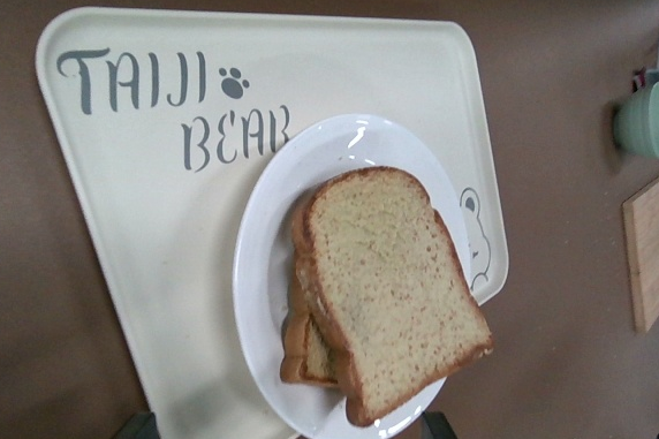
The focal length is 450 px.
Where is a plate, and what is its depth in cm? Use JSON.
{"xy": [343, 143], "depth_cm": 30.9}
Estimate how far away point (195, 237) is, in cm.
25.9
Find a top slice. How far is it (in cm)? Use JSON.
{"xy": [392, 304], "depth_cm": 26.9}
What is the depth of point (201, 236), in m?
0.26
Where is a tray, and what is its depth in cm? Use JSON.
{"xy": [172, 104], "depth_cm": 25.1}
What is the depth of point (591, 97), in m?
0.66
